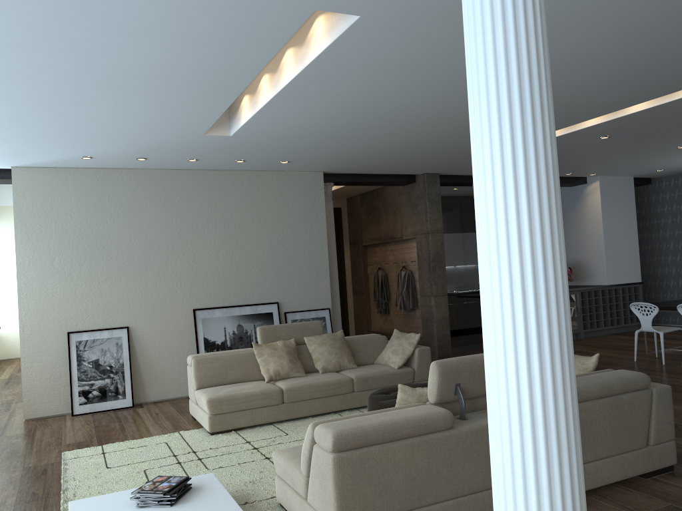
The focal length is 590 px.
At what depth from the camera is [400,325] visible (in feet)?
34.7

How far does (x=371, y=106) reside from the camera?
5406 millimetres

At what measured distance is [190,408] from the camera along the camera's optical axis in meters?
6.46

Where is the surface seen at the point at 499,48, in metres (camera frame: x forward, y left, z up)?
(1.12, -0.30, 0.39)

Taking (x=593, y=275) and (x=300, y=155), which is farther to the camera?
(x=593, y=275)

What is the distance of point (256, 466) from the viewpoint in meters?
4.66

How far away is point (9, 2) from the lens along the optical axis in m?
3.03

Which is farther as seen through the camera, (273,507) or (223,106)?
(223,106)

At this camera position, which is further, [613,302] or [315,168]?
[613,302]

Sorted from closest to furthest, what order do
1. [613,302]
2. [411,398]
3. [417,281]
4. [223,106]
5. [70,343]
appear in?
[411,398]
[223,106]
[70,343]
[417,281]
[613,302]

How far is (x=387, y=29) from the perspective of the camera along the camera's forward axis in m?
3.68

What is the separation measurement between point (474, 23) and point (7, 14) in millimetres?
2994

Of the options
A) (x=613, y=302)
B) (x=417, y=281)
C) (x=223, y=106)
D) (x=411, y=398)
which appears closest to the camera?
(x=411, y=398)

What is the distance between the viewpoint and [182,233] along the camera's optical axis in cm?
779

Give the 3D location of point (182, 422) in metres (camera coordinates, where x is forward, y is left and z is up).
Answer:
(6.35, 1.70, -1.79)

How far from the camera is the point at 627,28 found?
12.8 ft

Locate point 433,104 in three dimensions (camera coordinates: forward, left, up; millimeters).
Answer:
(5448, -851, 1398)

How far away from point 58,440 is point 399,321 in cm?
612

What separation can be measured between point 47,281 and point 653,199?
36.8 feet

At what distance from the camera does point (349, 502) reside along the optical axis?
299 centimetres

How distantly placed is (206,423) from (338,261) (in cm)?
661

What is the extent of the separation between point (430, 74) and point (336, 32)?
1.11 m

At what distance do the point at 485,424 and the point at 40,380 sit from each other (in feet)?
18.7
